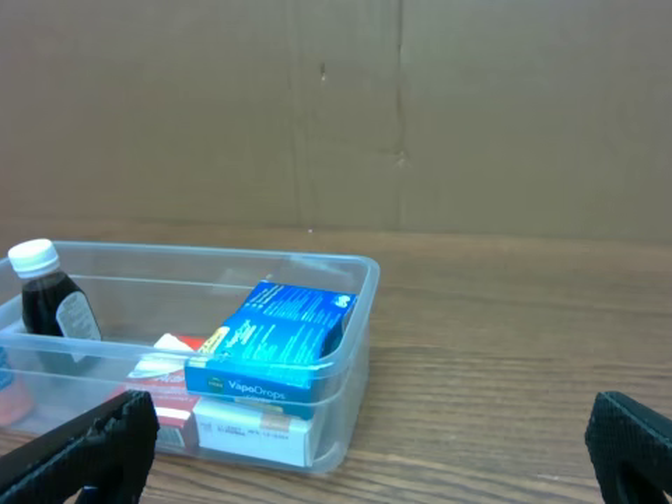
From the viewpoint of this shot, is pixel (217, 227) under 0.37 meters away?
no
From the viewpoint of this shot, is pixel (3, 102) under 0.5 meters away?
no
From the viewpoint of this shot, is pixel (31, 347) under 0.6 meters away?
yes
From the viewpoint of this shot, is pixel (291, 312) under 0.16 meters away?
no
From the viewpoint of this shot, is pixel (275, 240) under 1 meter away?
yes
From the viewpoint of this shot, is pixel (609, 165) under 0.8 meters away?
yes
